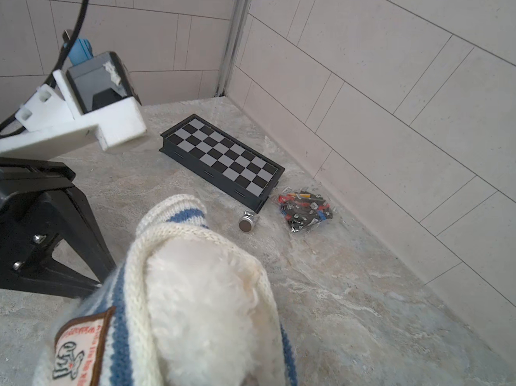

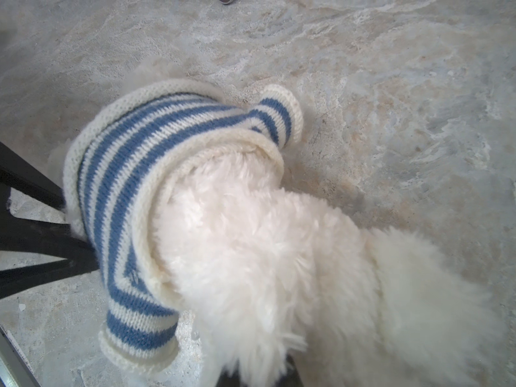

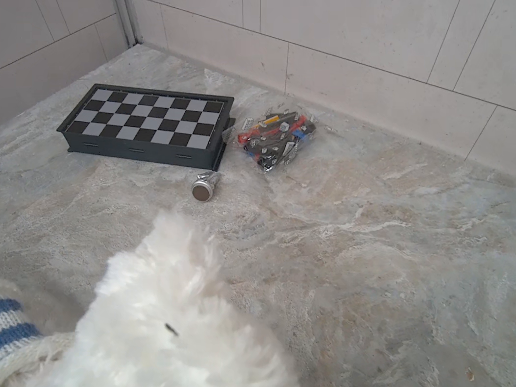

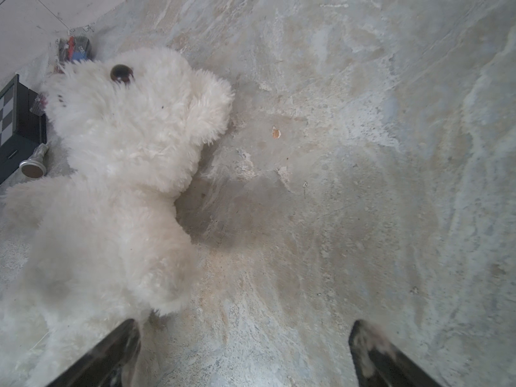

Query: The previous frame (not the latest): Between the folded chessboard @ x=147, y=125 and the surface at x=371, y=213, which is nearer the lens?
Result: The surface at x=371, y=213
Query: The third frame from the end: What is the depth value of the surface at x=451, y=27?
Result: Roughly 24.8cm
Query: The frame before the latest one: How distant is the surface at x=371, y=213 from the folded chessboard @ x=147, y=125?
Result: Roughly 35.0cm
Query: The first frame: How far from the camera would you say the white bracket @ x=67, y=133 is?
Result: Roughly 14.3cm
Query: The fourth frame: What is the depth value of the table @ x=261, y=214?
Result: Roughly 18.5cm
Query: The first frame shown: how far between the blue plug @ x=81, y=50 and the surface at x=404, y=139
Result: Roughly 57.2cm
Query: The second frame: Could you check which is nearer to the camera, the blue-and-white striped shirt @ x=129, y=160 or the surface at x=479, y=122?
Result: The blue-and-white striped shirt @ x=129, y=160
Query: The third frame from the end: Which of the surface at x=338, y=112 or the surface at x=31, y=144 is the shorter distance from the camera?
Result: The surface at x=338, y=112
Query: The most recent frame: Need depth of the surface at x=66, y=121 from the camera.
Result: Roughly 14.3cm
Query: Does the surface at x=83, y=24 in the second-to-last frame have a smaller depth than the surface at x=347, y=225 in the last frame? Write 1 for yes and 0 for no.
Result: 0
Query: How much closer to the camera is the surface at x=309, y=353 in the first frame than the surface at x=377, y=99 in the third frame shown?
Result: 20.4cm
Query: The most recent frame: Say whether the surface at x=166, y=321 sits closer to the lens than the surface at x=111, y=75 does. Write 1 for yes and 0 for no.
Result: 0
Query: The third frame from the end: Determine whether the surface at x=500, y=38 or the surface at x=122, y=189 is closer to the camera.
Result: The surface at x=122, y=189
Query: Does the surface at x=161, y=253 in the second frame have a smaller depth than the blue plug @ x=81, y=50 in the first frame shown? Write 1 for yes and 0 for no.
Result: 1
